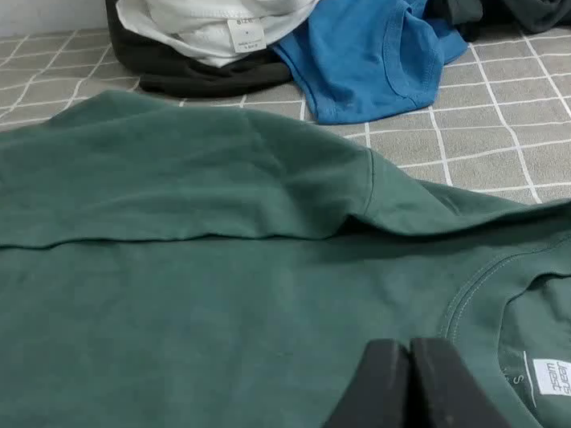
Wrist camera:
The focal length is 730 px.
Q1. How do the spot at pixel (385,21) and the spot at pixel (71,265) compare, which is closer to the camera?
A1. the spot at pixel (71,265)

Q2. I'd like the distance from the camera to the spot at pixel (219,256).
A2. approximately 0.414 m

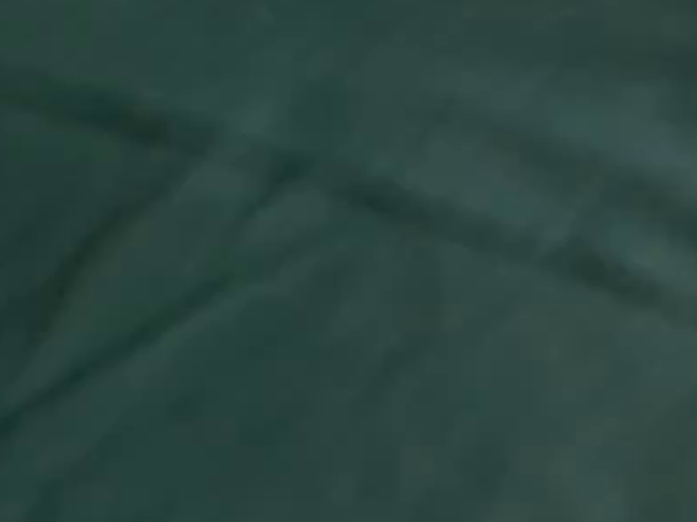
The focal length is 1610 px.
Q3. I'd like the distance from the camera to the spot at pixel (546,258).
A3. approximately 0.443 m

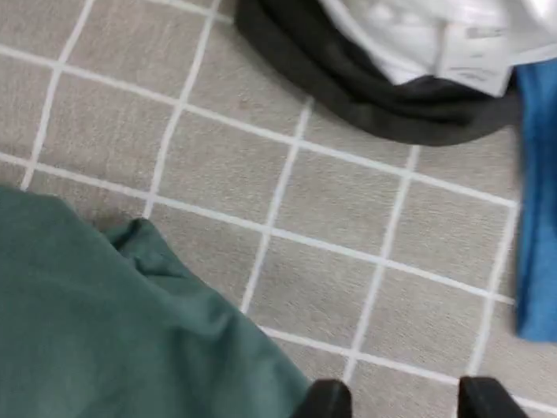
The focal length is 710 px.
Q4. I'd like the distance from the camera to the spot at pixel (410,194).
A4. approximately 0.289 m

